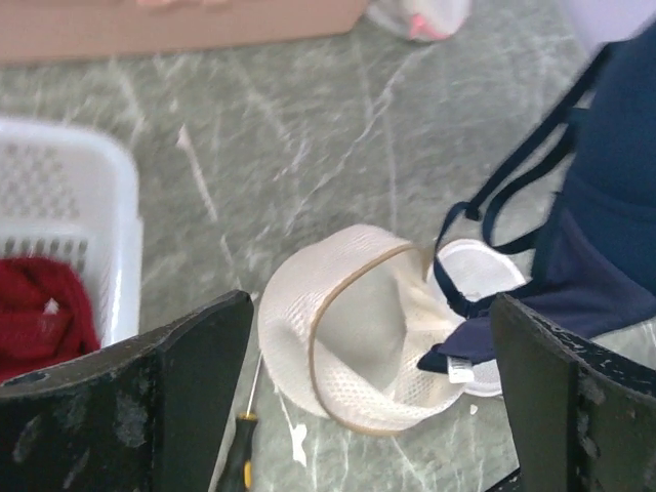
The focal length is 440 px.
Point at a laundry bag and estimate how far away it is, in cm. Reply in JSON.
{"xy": [354, 318], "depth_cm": 42.8}
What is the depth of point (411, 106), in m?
0.530
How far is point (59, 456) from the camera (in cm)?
6.3
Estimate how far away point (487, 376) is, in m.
0.447
